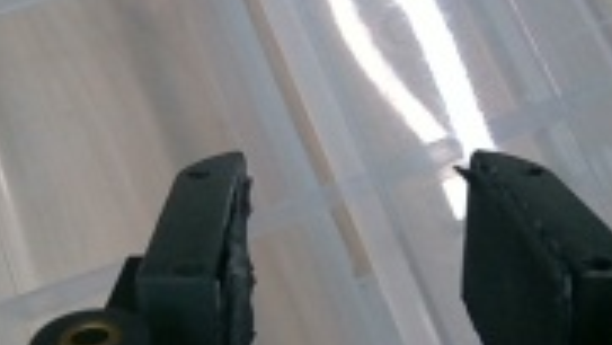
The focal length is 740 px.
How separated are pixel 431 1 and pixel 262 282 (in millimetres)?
154

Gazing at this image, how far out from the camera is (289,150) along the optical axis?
1.055 feet

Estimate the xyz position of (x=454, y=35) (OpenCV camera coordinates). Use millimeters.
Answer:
(69, -64, 344)

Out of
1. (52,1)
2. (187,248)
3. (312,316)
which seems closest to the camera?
(187,248)

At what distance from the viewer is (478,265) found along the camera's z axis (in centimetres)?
9.7

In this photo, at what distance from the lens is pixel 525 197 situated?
89 mm

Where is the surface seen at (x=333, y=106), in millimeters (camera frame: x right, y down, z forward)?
(12, -30, 329)

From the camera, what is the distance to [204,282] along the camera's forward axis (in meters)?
0.074

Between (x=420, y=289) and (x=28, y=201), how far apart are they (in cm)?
16.8

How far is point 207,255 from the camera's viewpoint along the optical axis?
0.078m

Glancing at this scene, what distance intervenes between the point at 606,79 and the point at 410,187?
0.110 metres

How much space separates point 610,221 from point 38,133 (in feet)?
0.828

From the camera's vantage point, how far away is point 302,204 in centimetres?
31.6

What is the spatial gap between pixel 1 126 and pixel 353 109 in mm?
153

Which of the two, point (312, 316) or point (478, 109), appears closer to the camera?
point (312, 316)

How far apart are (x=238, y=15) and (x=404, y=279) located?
14.0 cm

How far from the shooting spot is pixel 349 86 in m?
0.332

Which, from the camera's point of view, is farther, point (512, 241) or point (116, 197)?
point (116, 197)

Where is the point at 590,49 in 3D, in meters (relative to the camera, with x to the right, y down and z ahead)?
(0.134, -0.059, 0.348)

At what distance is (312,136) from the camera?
1.064 feet

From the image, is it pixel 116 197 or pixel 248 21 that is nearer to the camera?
pixel 116 197

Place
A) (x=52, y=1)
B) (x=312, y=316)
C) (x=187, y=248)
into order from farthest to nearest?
(x=52, y=1), (x=312, y=316), (x=187, y=248)

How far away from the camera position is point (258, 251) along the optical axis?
308mm
